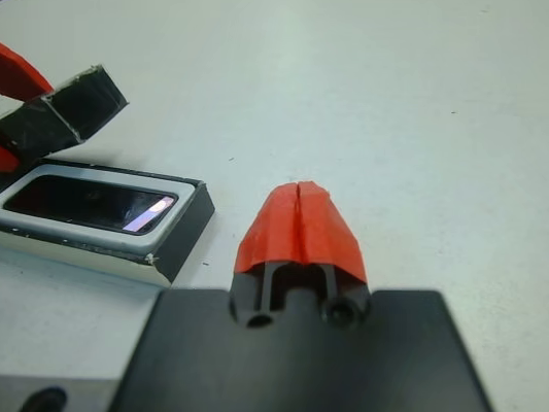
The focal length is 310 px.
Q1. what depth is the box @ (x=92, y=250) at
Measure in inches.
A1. Roughly 5.2 in.

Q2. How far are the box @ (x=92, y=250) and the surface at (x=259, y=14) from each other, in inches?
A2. I get 14.3 in.

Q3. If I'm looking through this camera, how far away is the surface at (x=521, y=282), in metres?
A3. That's 0.116 m.

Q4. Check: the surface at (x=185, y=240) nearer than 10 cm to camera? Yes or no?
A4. no

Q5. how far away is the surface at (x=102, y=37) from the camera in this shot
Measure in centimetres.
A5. 39.8 cm.

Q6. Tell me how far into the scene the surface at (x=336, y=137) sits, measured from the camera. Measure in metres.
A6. Roughly 0.198 m.

